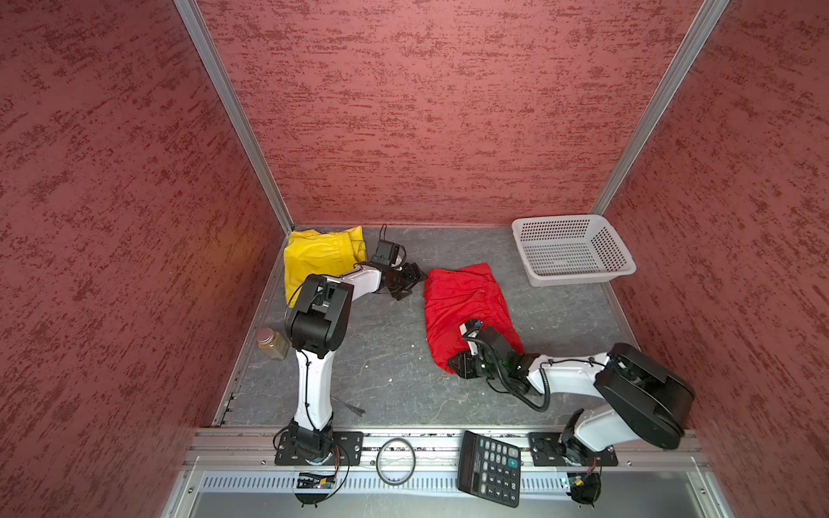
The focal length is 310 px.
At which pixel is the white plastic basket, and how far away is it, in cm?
(554, 251), 115.9 cm
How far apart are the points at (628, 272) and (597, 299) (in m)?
0.130
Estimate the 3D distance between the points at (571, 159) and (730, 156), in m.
0.407
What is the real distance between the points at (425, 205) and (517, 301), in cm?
48.8
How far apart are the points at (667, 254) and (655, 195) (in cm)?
18.1
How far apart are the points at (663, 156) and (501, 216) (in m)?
0.527
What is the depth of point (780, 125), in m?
0.601
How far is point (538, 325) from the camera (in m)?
0.978
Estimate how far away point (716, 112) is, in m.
0.737
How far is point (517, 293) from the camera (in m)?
1.049
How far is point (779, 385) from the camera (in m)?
0.597
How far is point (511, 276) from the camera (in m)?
1.097
